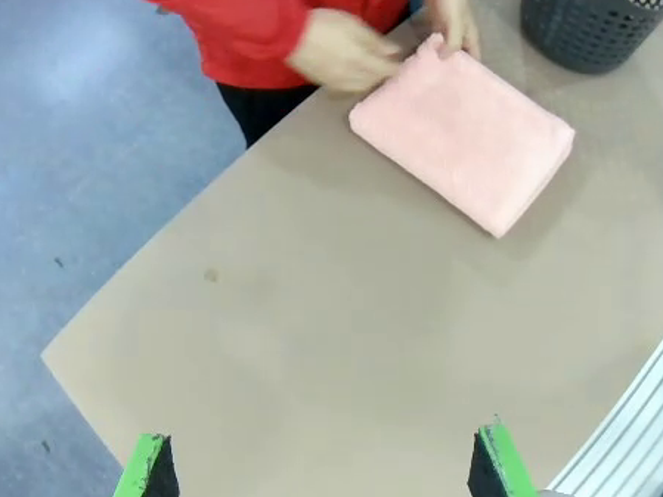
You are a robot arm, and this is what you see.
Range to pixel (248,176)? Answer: 73.5 centimeters
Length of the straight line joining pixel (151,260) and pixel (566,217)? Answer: 57.1 centimeters
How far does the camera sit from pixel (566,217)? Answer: 68.9 centimeters
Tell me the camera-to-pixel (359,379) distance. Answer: 63.9 centimeters
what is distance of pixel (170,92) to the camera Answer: 185.7 centimeters
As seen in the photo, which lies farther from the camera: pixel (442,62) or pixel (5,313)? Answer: Pixel (5,313)
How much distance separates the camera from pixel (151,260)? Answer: 70.5 centimeters
